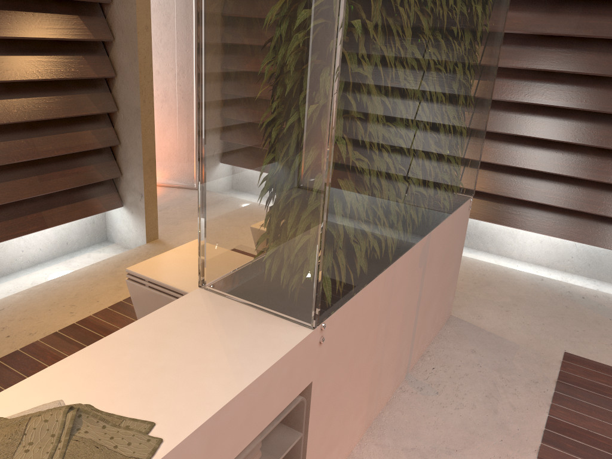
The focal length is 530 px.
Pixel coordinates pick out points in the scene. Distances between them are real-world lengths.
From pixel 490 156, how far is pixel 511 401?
1719 millimetres

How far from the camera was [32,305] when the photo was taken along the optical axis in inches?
95.7

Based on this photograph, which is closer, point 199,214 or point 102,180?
point 199,214

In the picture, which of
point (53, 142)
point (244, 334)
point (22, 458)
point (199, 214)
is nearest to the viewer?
point (22, 458)

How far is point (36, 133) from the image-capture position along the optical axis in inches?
105

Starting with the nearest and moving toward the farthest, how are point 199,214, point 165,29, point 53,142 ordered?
point 199,214 < point 53,142 < point 165,29

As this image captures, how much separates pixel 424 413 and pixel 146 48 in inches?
90.1

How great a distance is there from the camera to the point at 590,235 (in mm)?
3112

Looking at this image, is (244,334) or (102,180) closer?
(244,334)

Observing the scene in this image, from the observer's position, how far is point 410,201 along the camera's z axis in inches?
64.0

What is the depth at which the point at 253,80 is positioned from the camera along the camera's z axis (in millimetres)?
1129

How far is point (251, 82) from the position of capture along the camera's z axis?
113 cm

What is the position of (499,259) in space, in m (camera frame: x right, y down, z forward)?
(1.28, 0.20, 3.52)

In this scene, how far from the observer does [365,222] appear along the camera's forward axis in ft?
4.41

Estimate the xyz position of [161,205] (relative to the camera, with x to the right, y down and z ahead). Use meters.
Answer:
(-1.06, -0.18, 3.87)

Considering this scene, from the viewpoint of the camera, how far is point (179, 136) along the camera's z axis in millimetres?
4169

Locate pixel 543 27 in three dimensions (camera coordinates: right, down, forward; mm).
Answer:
(1318, -1119, 2941)

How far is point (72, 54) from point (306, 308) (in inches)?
87.6

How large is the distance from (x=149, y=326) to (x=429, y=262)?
115cm

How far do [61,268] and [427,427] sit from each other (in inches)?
85.0

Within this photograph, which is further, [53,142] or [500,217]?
[500,217]

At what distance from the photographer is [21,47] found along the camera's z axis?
2526mm

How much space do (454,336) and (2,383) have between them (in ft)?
6.05
